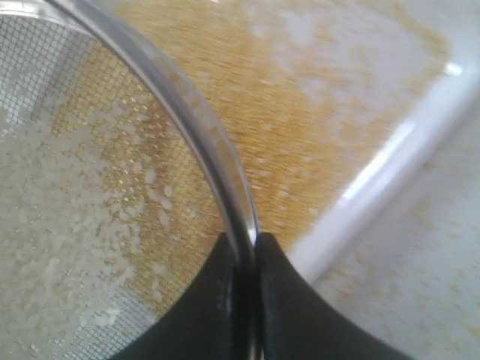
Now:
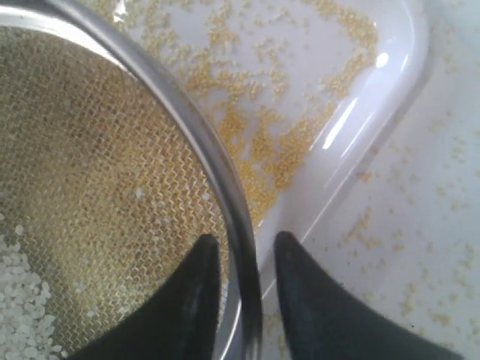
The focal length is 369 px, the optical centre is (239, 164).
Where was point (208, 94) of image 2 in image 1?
[307, 80]
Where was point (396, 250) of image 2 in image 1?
[437, 230]
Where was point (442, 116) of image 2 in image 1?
out of view
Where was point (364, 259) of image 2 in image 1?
[408, 233]
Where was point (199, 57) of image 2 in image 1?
[306, 52]
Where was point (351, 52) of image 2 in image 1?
[426, 64]
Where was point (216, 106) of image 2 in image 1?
[311, 91]
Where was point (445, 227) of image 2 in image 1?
out of view
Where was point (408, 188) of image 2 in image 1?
[456, 180]
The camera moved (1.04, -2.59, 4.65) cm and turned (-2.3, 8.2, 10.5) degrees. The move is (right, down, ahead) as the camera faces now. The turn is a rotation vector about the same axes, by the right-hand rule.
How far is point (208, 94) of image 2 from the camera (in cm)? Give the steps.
Match in image 1: (307, 80)
Lens distortion: small
Without the rotation = (307, 80) rotated by (2.3, -8.2, -10.5) degrees = (236, 59)
Shift in y = 59 − 94 = -35 px
Pixels from centre = 59 − 164 = -105 px
Depth = (focal length × move down − pixels from centre × move ahead) / shift = (369 × (-2.59) − (-105) × 4.65) / (-35) = (-955.71 − (-488.25)) / (-35) = -467.46 / (-35) = 13.4 cm
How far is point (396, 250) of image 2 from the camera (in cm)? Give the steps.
Match in image 1: (437, 230)
Lens distortion: small
Without the rotation = (437, 230) rotated by (2.3, -8.2, -10.5) degrees = (380, 181)
Shift in y = 181 − 250 = -69 px
Pixels from centre = 181 − 164 = 17 px
Depth = (focal length × move down − pixels from centre × move ahead) / shift = (369 × (-2.59) − 17 × 4.65) / (-69) = (-955.71 − 79.05) / (-69) = -1034.76 / (-69) = 15.0 cm
